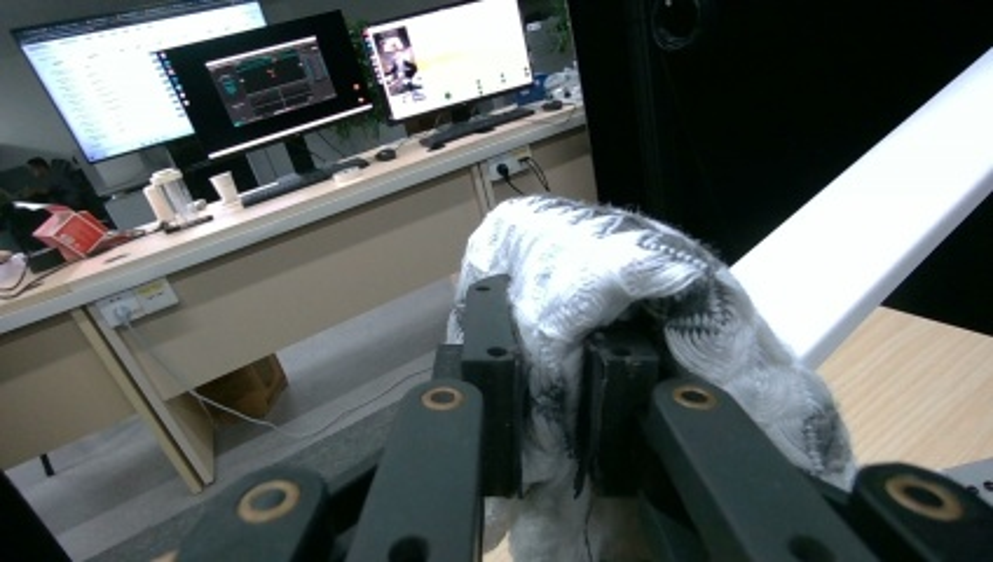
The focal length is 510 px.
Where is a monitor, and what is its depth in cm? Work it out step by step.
Position in the image: (268, 83)
Edges: (183, 106), (360, 62)
Span in pixels = sqrt((360 - 183)^2 + (106 - 62)^2) = 182 px
True span: about 61.0 cm
Depth = focal length * true span / span in pixels = 510 * 61.0 / 182 = 170.9 cm
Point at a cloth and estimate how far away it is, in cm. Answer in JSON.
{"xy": [593, 268], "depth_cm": 8.3}
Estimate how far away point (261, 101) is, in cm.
173.9
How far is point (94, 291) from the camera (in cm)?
129.9
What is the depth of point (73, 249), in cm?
149.0
